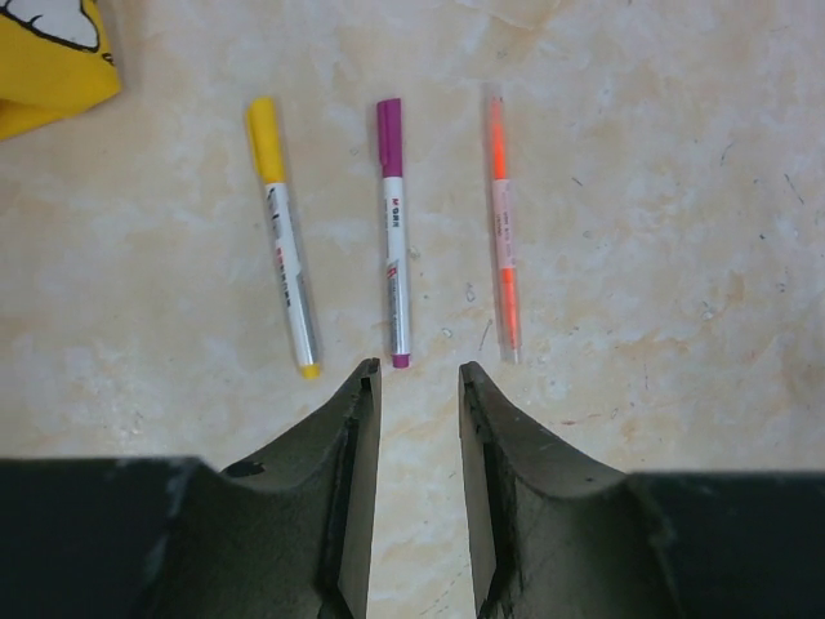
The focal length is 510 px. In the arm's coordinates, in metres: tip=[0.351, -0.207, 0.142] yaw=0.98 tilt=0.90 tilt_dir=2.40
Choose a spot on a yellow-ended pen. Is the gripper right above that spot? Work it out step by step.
Yellow-ended pen: pixel (262, 121)
Where the gripper would land: (382, 350)
Offset right in the picture ~ -0.061 m
Offset up in the picture ~ 0.114 m
Picture right, in the arm's axes = (cos(yaw), sin(yaw)) = (cos(0.98), sin(0.98)) = (0.557, 0.830)
Picture up, in the arm's axes = (-sin(yaw), cos(yaw)) = (-0.830, 0.557)
Move = offset right * picture right + offset up * picture up = -0.061 * (0.557, 0.830) + 0.114 * (-0.830, 0.557) = (-0.129, 0.013) m
New position = tip + move = (0.351, -0.207) + (-0.129, 0.013) = (0.222, -0.194) m
Distance to move = sqrt((-0.129)**2 + 0.013**2) = 0.130 m
Lined up (within 0.02 m)? 0.130 >= 0.02, so no
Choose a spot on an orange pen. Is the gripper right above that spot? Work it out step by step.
Orange pen: pixel (503, 205)
Where the gripper would land: (382, 350)
Offset right in the picture ~ 0.064 m
Offset up in the picture ~ 0.078 m
Picture right, in the arm's axes = (cos(yaw), sin(yaw)) = (cos(0.98), sin(0.98)) = (0.557, 0.830)
Picture up, in the arm's axes = (-sin(yaw), cos(yaw)) = (-0.830, 0.557)
Move = offset right * picture right + offset up * picture up = 0.064 * (0.557, 0.830) + 0.078 * (-0.830, 0.557) = (-0.029, 0.097) m
New position = tip + move = (0.351, -0.207) + (-0.029, 0.097) = (0.322, -0.110) m
Distance to move = sqrt((-0.029)**2 + 0.097**2) = 0.101 m
Lined up (within 0.02 m)? 0.101 >= 0.02, so no
